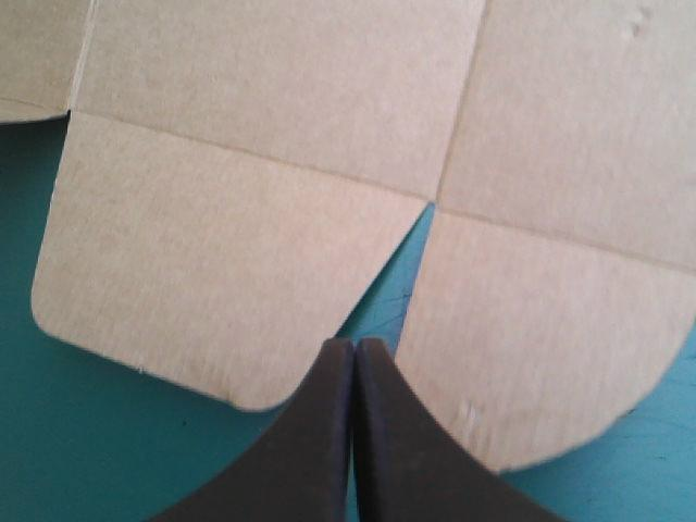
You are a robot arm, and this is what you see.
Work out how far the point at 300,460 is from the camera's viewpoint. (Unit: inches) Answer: 2.9
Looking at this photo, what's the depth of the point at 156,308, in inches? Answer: 9.5
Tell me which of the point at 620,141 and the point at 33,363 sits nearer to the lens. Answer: point at 620,141
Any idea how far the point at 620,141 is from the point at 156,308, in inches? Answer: 8.0
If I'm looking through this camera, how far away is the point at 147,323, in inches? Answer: 9.5
